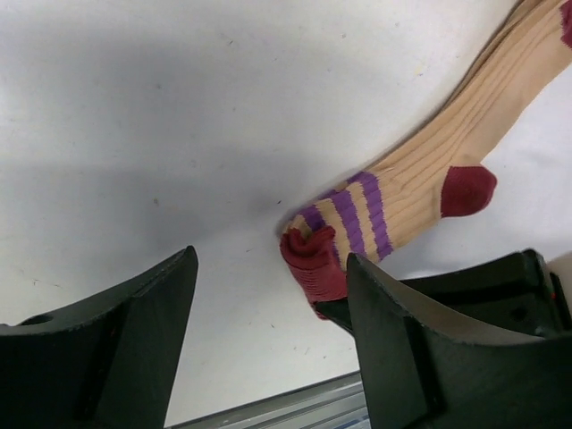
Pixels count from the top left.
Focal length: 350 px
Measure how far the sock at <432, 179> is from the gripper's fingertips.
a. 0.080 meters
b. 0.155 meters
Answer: b.
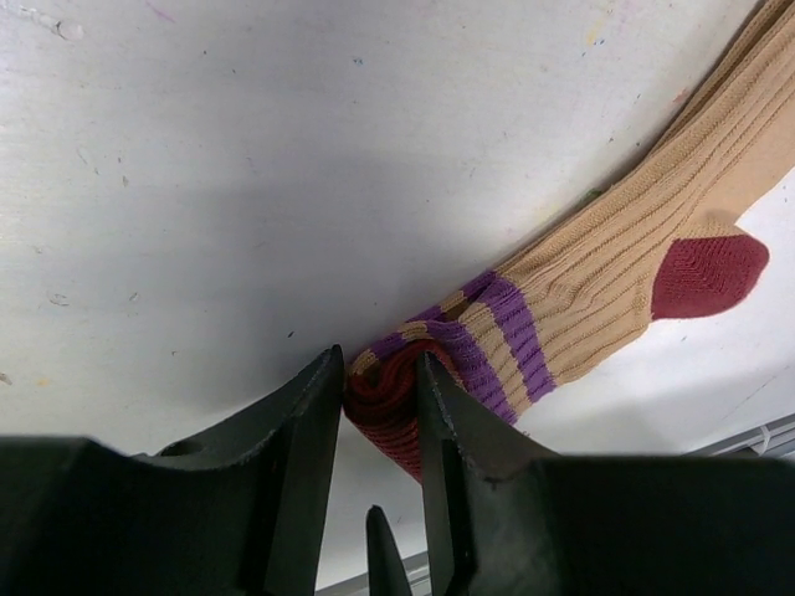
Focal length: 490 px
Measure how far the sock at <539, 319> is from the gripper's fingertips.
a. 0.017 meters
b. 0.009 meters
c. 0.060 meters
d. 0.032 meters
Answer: c.
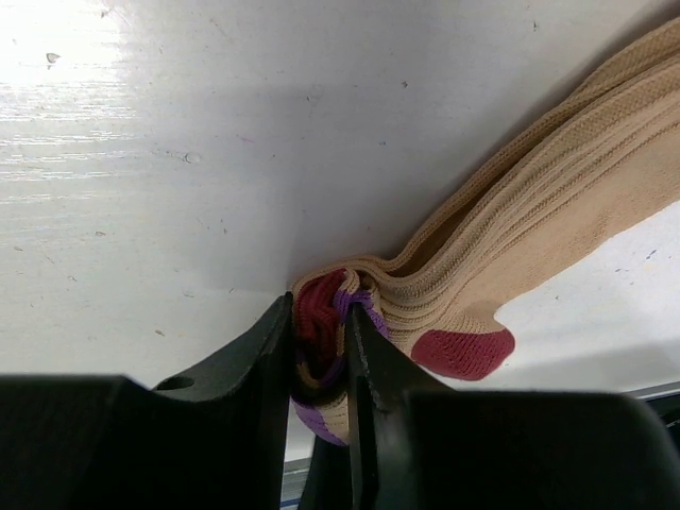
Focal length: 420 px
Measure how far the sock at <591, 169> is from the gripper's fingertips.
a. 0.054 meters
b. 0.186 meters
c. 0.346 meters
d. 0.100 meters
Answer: d.
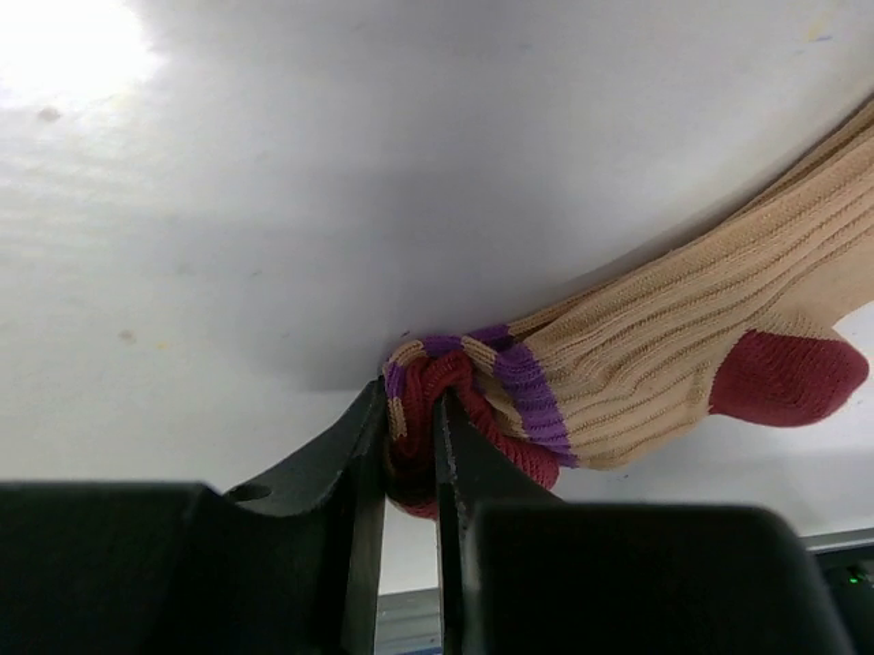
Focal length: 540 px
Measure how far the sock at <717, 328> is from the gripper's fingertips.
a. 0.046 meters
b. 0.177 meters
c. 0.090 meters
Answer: c.
